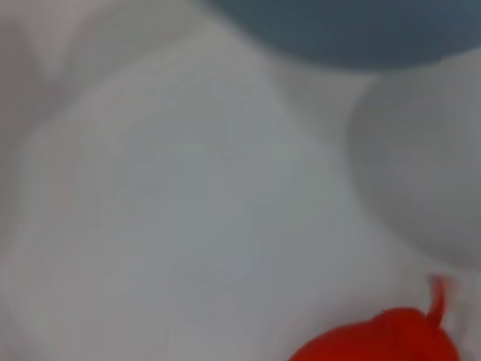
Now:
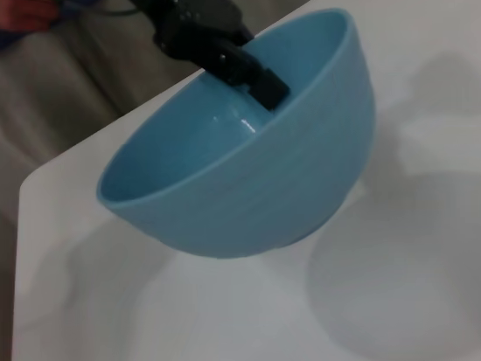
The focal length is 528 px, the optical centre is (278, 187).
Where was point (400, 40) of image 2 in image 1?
out of view
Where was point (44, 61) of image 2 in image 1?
out of view
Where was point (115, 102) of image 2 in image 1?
out of view
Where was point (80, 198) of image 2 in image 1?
out of view
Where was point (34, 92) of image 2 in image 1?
out of view
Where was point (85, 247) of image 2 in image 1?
out of view
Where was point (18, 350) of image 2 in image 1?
out of view
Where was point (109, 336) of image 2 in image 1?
out of view
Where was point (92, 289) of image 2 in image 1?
out of view
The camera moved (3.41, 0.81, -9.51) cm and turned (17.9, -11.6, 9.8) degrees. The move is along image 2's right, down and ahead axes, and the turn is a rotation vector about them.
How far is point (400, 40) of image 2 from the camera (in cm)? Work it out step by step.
In image 1: out of view, so can't triangulate
Depth by eye ≈ 51.6 cm
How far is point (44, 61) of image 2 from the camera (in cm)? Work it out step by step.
In image 1: out of view, so can't triangulate
Depth by eye ≈ 77.3 cm
